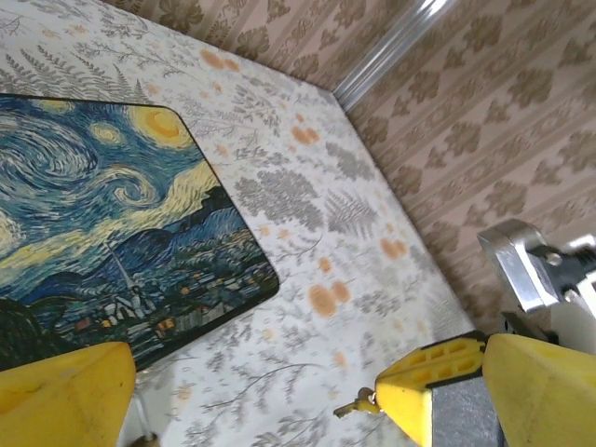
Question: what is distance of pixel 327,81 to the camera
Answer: about 81.5 centimetres

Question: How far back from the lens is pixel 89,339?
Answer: about 16.9 centimetres

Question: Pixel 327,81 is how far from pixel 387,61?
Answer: about 13.7 centimetres

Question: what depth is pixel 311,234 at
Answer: about 47.9 centimetres

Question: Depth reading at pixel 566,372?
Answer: about 7.0 centimetres

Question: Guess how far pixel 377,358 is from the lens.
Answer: about 42.8 centimetres

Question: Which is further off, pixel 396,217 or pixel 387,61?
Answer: pixel 387,61

